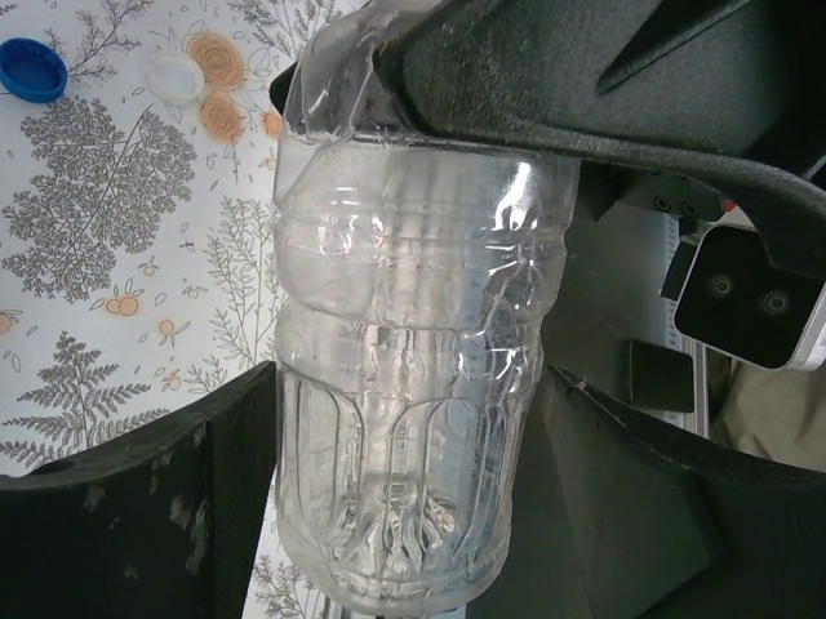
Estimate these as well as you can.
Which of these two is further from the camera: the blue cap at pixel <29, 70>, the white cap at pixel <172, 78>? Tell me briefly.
The farther one is the white cap.
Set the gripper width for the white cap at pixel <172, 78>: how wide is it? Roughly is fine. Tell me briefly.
Somewhere near 34 mm.
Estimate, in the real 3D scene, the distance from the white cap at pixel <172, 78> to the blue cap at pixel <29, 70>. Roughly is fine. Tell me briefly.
Estimated: 77 mm.
